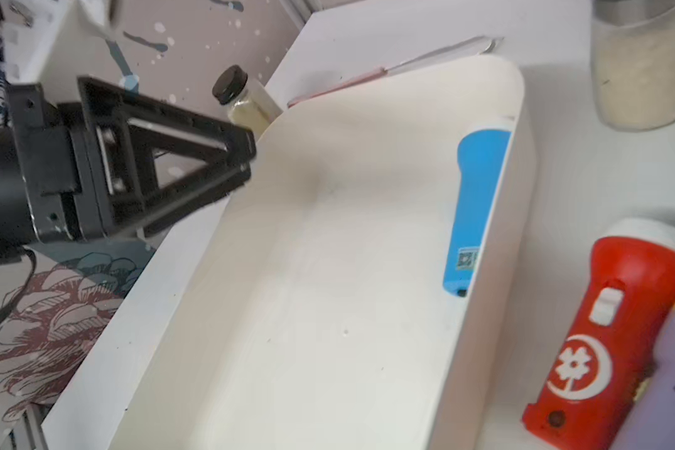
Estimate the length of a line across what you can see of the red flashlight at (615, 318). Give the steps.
True size: about 10.9 cm
Endpoints: (549, 444), (660, 235)
Apparent size = sqrt((660 - 549)^2 + (444 - 235)^2) = 237 px
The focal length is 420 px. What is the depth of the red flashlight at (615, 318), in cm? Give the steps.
Depth = focal length * true size / apparent size = 420 * 10.9 / 237 = 19.3 cm
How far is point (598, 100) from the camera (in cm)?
28.7
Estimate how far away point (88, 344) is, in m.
0.647
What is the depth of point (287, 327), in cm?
38.1
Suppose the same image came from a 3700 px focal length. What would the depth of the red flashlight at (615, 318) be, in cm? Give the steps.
Depth = focal length * true size / apparent size = 3700 * 10.9 / 237 = 170.2 cm
